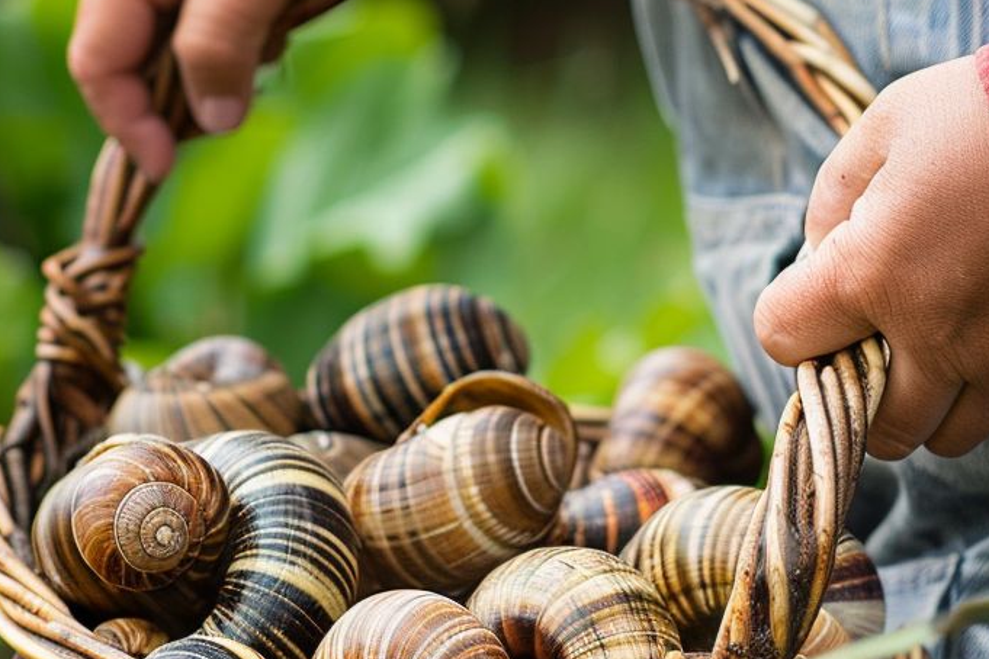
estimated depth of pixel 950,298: 712 millimetres
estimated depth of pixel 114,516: 769 millimetres
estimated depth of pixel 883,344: 734 millimetres
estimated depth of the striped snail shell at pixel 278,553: 788 millimetres
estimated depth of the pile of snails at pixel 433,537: 811 millimetres
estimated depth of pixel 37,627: 752 millimetres
